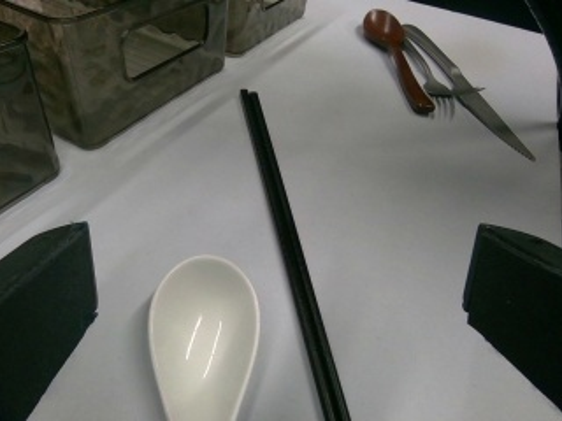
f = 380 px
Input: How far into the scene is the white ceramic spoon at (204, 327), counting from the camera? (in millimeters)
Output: 144mm.
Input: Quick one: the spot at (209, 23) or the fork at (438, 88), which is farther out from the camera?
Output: The fork at (438, 88).
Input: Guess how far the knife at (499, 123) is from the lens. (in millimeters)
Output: 318mm.
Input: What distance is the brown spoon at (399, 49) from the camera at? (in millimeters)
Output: 377mm.
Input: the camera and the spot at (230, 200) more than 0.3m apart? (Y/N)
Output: N.
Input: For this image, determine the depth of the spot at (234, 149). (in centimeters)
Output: 24.3cm.
